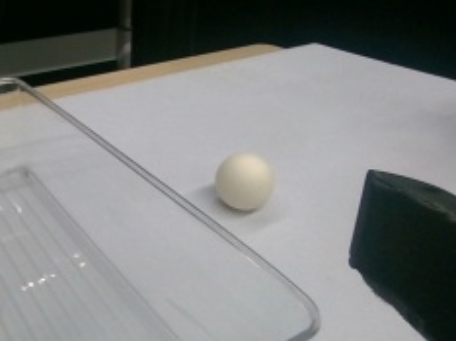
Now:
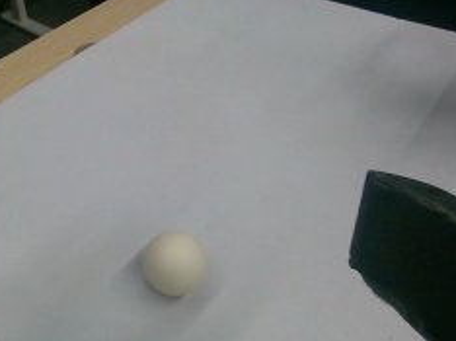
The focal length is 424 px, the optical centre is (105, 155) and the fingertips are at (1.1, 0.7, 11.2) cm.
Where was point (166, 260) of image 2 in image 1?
[238, 173]
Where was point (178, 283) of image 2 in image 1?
[246, 197]
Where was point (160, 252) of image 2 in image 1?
[233, 165]
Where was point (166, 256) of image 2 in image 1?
[238, 169]
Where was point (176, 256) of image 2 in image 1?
[247, 170]
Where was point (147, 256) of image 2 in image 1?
[221, 170]
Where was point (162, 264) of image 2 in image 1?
[234, 176]
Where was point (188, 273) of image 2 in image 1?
[256, 189]
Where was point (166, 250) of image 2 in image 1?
[238, 164]
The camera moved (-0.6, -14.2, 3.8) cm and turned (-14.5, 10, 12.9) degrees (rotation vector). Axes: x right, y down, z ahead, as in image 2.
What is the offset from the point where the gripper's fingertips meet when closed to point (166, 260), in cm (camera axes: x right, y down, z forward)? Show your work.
Match in image 1: (238, 173)
Lens distortion: small
With the camera's turn undone = (238, 173) rotated by (14.5, -10, -12.9) degrees = (152, 44)
Parallax in y = 44 - 260 = -216 px
Pixels from centre = 44 - 155 = -111 px
Depth = (focal length * move down - pixels from centre * move ahead) / parallax = (424 * (-14.2) - (-111) * 3.8) / (-216) = (-6020.8 - (-421.8)) / (-216) = -5599 / (-216) = 25.9 cm
Right of the camera = (x - centre x) * depth / focal length = (166 - 105) * 25.9 / 424 = 3.7 cm
Down from the camera = (y - centre y) * depth / focal length = (260 - 155) * 25.9 / 424 = 6.4 cm
From the fingertips = (right, down, depth) - fingertips = (3.7, 6.4, 25.9) - (1.1, 0.7, 11.2) = (2.6, 5.7, 14.7) cm
Between the fingers? no
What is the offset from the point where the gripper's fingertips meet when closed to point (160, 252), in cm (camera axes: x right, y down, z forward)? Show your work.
Match in image 1: (233, 165)
Lens distortion: small
With the camera's turn undone = (233, 165) rotated by (14.5, -10, -12.9) degrees = (146, 37)
Parallax in y = 37 - 252 = -215 px
Pixels from centre = 37 - 155 = -118 px
Depth = (focal length * move down - pixels from centre * move ahead) / parallax = (424 * (-14.2) - (-118) * 3.8) / (-215) = (-6020.8 - (-448.4)) / (-215) = -5572.4 / (-215) = 25.9 cm
Right of the camera = (x - centre x) * depth / focal length = (160 - 105) * 25.9 / 424 = 3.4 cm
Down from the camera = (y - centre y) * depth / focal length = (252 - 155) * 25.9 / 424 = 5.9 cm
From the fingertips = (right, down, depth) - fingertips = (3.4, 5.9, 25.9) - (1.1, 0.7, 11.2) = (2.3, 5.2, 14.7) cm
Between the fingers? no
